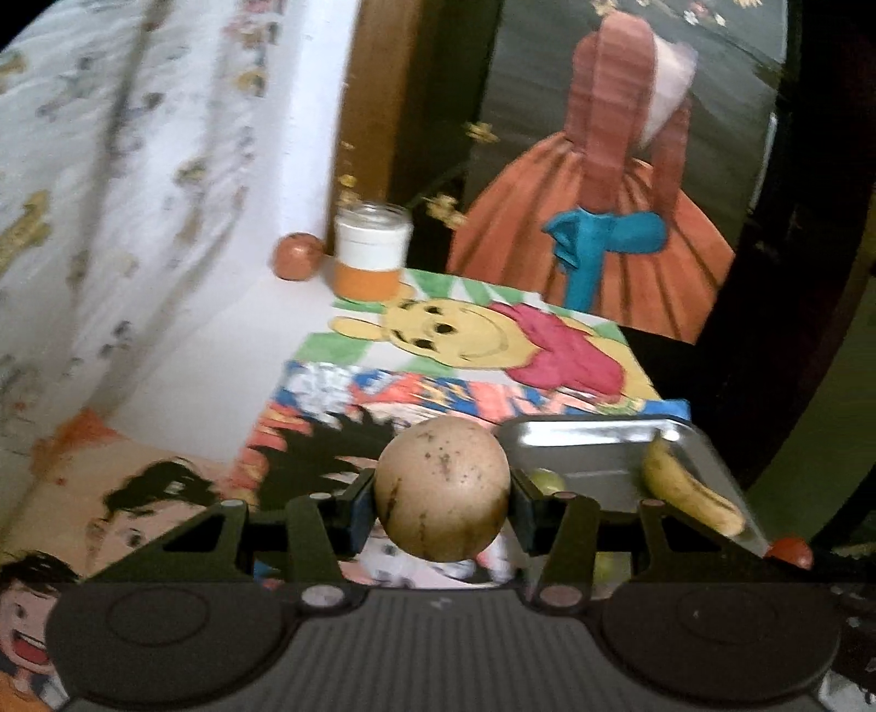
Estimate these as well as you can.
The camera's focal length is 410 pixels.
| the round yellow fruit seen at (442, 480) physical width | 0.046 m |
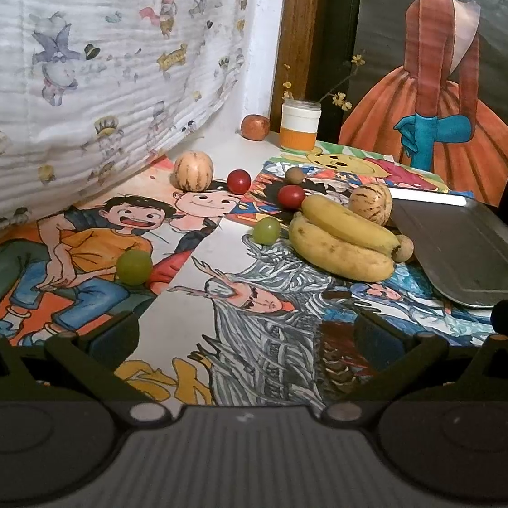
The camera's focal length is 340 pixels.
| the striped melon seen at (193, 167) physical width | 0.049 m |
